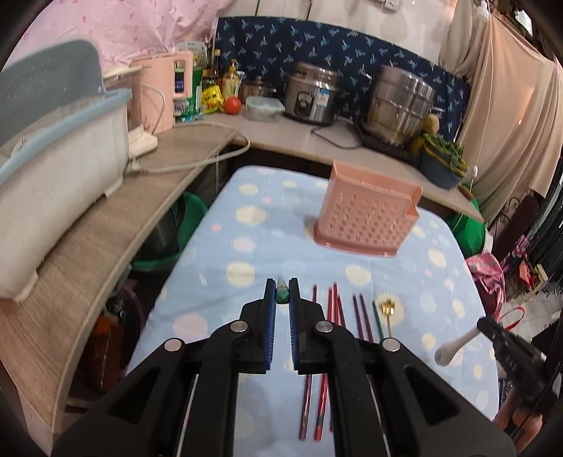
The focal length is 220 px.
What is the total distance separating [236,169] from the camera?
0.786m

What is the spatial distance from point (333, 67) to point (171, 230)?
3.472 ft

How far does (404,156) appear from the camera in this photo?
0.765 meters

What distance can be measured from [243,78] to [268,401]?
1353 mm

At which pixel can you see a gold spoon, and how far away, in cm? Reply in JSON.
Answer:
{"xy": [388, 311], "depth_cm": 31.6}

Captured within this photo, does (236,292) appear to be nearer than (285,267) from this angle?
Yes

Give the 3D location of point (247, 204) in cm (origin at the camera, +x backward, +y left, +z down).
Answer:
(-46.1, 7.5, -5.1)

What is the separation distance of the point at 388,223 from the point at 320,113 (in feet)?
2.134

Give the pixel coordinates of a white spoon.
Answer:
[454, 346]

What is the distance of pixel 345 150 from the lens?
2.319 ft

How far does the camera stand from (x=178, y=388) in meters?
0.047

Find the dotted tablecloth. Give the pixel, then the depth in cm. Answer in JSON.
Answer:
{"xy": [218, 281], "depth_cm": 31.6}

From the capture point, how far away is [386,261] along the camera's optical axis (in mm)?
401

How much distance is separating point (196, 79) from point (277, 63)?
563 millimetres

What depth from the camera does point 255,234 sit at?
0.402 m

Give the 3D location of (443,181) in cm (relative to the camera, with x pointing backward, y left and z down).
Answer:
(-69.0, -65.8, -19.1)

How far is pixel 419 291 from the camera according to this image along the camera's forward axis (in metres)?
0.354

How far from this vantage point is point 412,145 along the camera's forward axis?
0.787m

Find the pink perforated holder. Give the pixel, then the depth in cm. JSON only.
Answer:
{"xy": [368, 218], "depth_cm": 35.3}

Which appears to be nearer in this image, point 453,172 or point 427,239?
point 427,239

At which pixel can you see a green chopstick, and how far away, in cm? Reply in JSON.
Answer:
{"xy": [282, 294], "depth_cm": 11.5}

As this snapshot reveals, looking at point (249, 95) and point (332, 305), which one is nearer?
point (332, 305)
